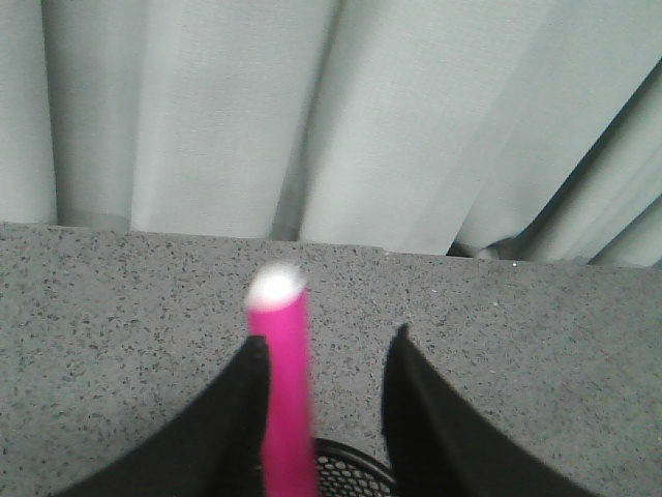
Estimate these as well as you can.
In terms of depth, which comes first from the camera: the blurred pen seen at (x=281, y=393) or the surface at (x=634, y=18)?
blurred pen seen at (x=281, y=393)
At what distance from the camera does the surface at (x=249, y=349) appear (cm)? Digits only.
10.1
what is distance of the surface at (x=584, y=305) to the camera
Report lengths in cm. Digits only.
42.1
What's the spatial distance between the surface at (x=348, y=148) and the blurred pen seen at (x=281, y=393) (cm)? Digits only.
23.3
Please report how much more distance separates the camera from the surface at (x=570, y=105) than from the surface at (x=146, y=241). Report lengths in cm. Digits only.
5.7
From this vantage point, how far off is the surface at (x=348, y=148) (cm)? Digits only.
30.8
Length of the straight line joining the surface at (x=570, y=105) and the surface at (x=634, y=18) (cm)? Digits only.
6.5
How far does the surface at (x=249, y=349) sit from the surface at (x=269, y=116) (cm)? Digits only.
18.9
